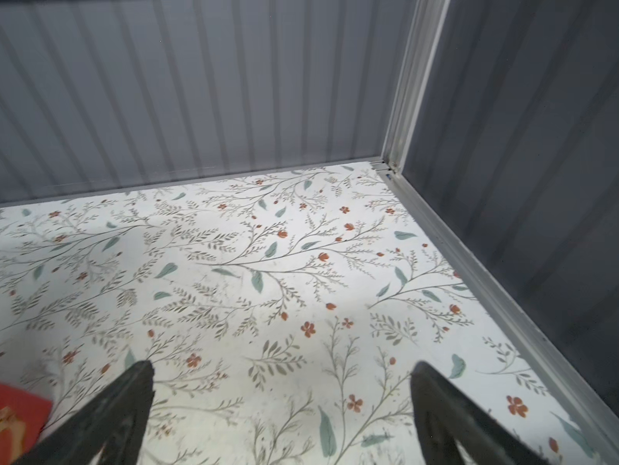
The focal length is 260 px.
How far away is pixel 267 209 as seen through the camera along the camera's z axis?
0.447m

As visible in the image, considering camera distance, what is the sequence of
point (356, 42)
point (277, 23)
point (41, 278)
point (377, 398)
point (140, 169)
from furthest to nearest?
point (140, 169) > point (356, 42) > point (277, 23) > point (41, 278) > point (377, 398)

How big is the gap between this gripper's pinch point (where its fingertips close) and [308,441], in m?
0.181

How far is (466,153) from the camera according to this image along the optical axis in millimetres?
435

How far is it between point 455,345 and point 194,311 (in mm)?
297

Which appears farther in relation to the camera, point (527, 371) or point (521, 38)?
point (521, 38)

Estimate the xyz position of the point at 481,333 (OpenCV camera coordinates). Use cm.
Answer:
(18.6, 10.3, 31.1)

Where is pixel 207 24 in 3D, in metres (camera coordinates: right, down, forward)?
(-0.160, -0.303, 0.383)

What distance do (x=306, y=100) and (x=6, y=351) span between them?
0.547 m

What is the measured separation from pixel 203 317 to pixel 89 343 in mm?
127

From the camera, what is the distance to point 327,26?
430 mm

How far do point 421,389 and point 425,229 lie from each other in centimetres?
37.5

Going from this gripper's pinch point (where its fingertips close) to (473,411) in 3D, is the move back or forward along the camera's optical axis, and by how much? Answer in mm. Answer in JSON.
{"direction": "back", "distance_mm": 22}

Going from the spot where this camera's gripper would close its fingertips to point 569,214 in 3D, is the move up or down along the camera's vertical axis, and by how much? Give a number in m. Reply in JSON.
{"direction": "up", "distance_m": 0.068}

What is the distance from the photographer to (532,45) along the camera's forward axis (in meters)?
0.321

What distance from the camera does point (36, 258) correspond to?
0.346 metres

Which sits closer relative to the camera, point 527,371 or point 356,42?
point 527,371

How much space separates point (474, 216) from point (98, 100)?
64.7 cm

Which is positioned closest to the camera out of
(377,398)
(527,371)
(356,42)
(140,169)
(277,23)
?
(377,398)

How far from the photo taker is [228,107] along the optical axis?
467mm

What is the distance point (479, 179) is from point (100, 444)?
48.7 centimetres

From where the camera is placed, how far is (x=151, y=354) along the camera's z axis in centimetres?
26.8

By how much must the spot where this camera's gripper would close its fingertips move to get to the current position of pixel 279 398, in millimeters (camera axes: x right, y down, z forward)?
(-18, 100, 156)

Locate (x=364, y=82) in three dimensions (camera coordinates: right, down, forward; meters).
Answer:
(0.102, -0.269, 0.506)

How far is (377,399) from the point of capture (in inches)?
10.13

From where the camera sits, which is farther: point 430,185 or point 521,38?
point 430,185

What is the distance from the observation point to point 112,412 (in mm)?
67
